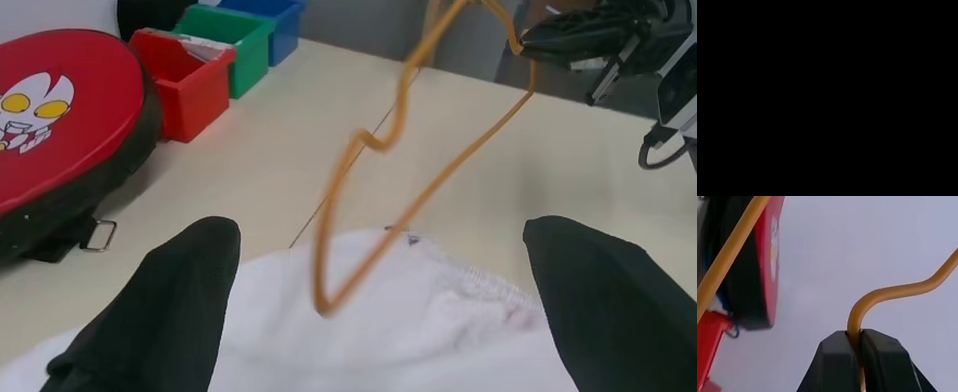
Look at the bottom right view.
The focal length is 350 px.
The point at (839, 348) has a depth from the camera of 8.2 centimeters.
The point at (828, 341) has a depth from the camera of 8.8 centimeters.
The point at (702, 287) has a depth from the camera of 9.5 centimeters.
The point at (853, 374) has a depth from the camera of 7.2 centimeters.
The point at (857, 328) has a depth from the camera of 9.8 centimeters.
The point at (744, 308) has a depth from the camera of 42.7 centimeters.
